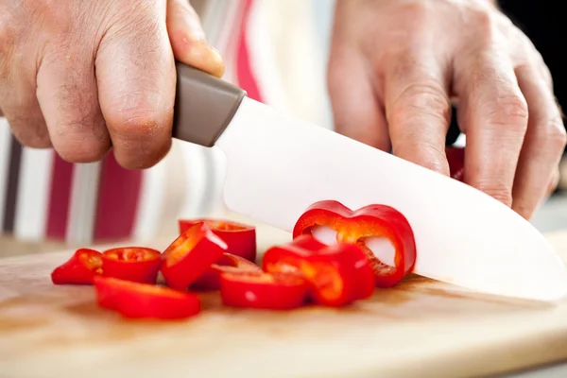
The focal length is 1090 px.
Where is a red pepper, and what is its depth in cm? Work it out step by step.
Location: (365, 231)
Edges: (309, 207), (415, 257)
Span in pixels = sqrt((415 - 309)^2 + (257 - 207)^2) = 117 px
Actual span: about 4.0 cm
Depth = focal length * actual span / span in pixels = 1090 * 4.0 / 117 = 37.3 cm
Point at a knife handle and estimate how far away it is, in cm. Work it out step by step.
Location: (202, 106)
Edges: (201, 145), (204, 72)
Span in pixels = sqrt((204 - 201)^2 + (145 - 72)^2) = 73 px
Actual span: about 2.7 cm
Depth = focal length * actual span / span in pixels = 1090 * 2.7 / 73 = 40.3 cm
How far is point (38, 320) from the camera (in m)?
0.340
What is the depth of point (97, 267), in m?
0.382
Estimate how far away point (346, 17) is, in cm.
49.7
